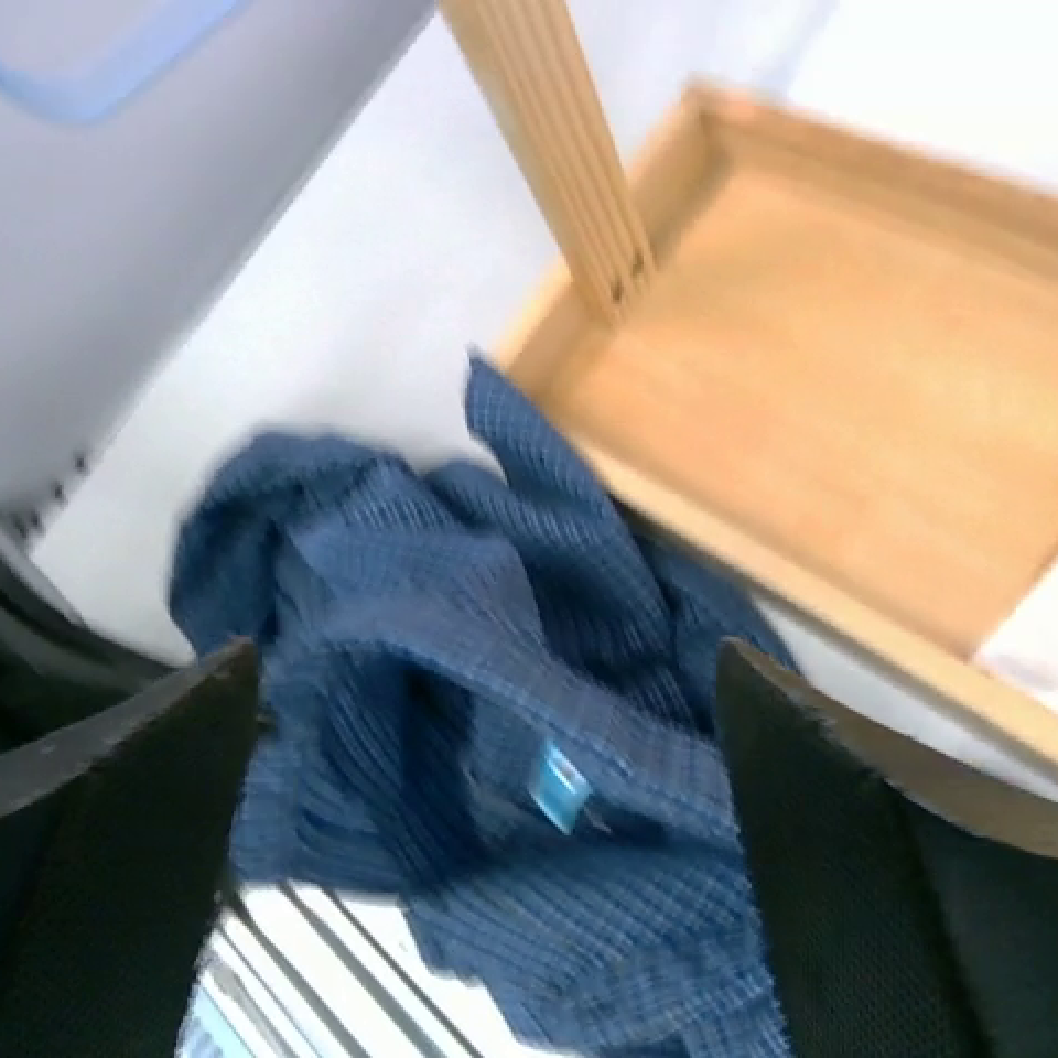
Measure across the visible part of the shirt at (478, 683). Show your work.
Real span ≈ 30.6 cm
Edges: (476, 358), (480, 986)
Span in pixels = √((480 - 476)² + (986 - 358)²) = 628 px
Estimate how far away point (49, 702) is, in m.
0.259
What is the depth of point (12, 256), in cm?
61.6
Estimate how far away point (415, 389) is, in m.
0.576
